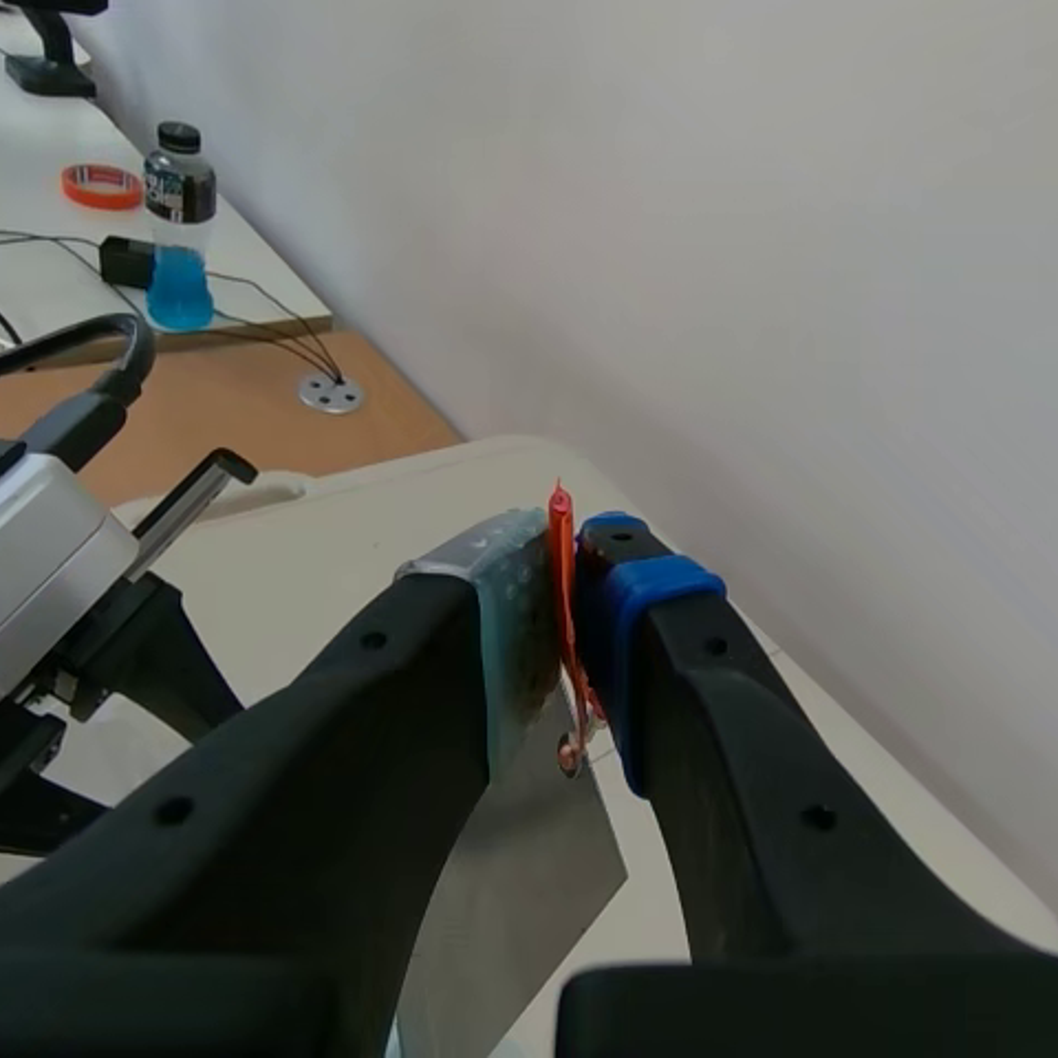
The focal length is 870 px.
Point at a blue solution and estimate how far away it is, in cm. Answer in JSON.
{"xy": [179, 296], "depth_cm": 98.7}
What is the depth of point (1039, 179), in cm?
53.9
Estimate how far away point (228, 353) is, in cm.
100.9
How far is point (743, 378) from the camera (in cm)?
73.7
